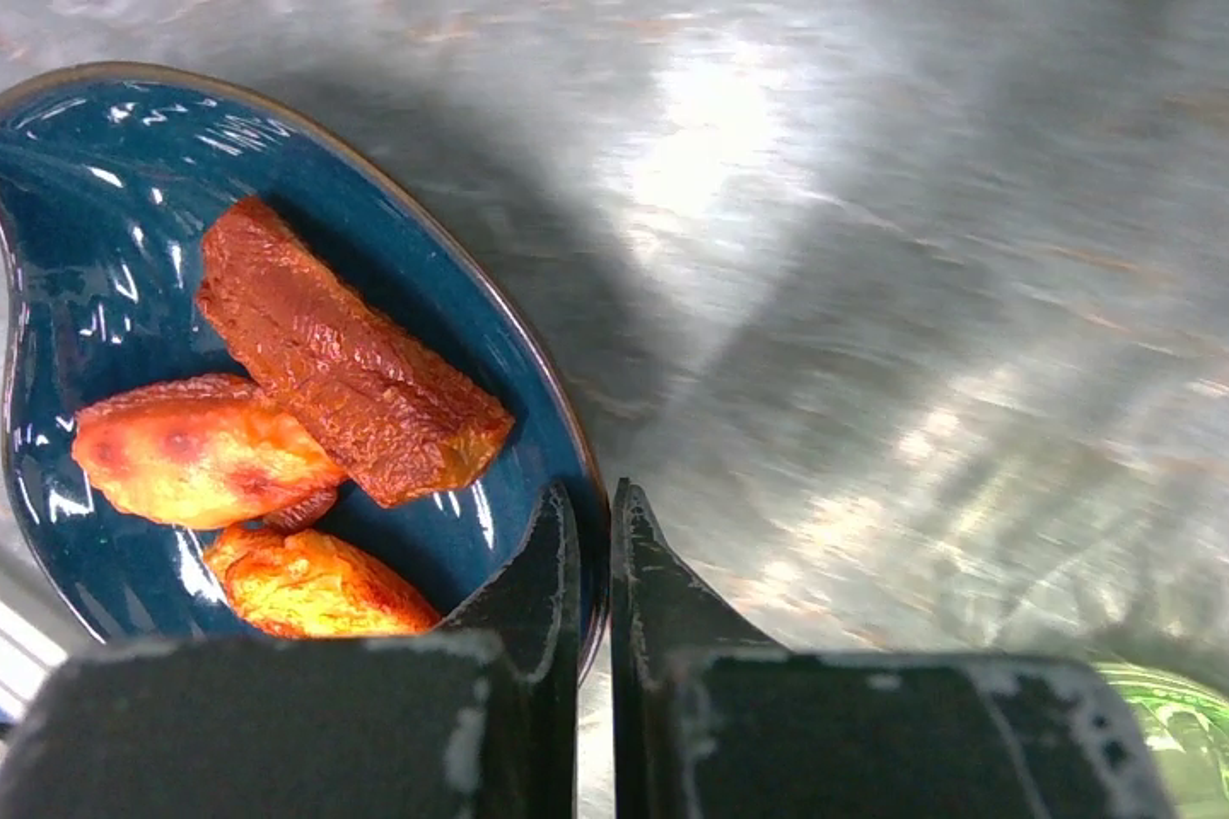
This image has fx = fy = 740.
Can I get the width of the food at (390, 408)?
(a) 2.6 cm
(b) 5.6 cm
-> a
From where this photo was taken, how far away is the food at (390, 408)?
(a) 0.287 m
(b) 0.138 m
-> b
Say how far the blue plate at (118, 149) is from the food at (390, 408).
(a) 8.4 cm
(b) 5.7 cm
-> a
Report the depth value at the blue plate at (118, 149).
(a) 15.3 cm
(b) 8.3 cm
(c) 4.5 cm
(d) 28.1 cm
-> a
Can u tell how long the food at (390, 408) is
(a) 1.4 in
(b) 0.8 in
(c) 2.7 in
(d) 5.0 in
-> c
